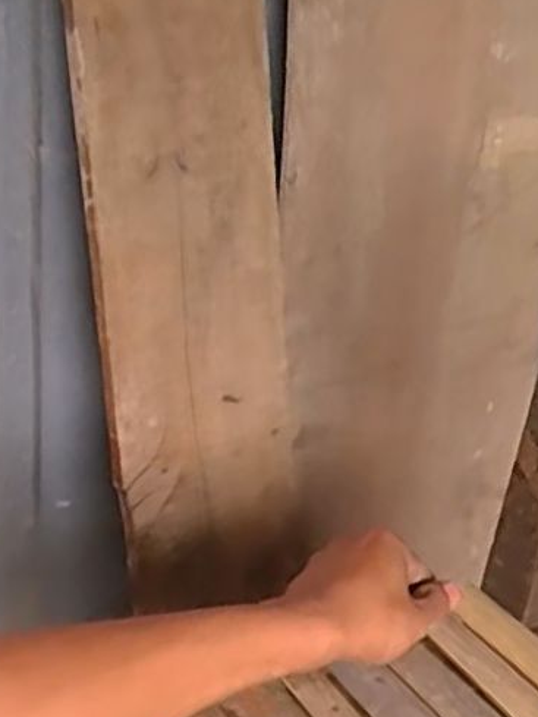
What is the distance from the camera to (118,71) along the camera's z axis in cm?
65.3

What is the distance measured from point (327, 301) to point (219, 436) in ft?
0.603

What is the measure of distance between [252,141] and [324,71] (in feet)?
0.321

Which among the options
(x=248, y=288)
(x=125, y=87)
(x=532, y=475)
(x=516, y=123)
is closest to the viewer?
(x=532, y=475)

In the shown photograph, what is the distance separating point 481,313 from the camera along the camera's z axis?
971 millimetres

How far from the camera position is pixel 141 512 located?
714mm

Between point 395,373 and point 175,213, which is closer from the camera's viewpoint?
point 175,213

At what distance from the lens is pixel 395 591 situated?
1.605ft

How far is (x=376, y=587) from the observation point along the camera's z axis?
48.4 cm

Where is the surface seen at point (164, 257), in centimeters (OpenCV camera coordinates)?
(-8.4, -8.2, 69.4)

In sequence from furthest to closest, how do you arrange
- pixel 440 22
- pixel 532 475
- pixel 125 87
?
pixel 440 22 → pixel 125 87 → pixel 532 475

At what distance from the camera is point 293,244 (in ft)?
2.604

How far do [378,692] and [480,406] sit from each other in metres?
0.557

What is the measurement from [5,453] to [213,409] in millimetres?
208

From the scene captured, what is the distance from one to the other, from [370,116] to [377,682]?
1.712ft

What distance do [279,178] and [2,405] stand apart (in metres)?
0.323

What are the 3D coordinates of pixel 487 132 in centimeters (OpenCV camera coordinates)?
(22.4, -23.2, 89.8)

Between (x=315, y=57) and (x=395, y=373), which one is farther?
(x=395, y=373)

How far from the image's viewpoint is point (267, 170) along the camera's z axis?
2.476 ft

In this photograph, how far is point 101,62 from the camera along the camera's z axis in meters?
0.645

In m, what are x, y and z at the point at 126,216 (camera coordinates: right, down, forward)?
(-0.110, -0.110, 0.666)

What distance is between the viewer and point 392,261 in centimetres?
88.4

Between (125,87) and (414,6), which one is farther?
(414,6)
